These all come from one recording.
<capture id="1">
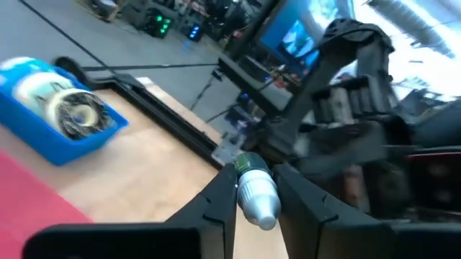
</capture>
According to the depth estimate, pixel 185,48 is five hundred twenty-one centimetres from the camera.
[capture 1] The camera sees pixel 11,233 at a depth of twenty-two centimetres.
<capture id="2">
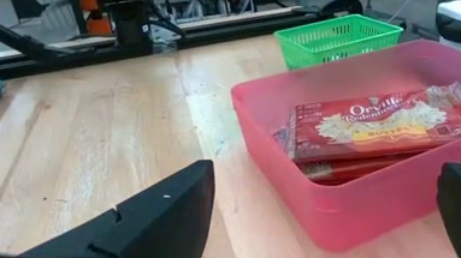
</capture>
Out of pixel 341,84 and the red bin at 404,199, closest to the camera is the red bin at 404,199.
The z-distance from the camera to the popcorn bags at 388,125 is thirty-two centimetres.
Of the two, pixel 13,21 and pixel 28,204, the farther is pixel 13,21.
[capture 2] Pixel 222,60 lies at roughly sixty-five centimetres from the camera.
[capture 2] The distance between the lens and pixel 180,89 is fifty-six centimetres.
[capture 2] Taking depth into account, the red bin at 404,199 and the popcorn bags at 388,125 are eight centimetres apart.
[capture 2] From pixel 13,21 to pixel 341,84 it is four hundred twenty-nine centimetres.
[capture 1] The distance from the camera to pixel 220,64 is one hundred one centimetres.
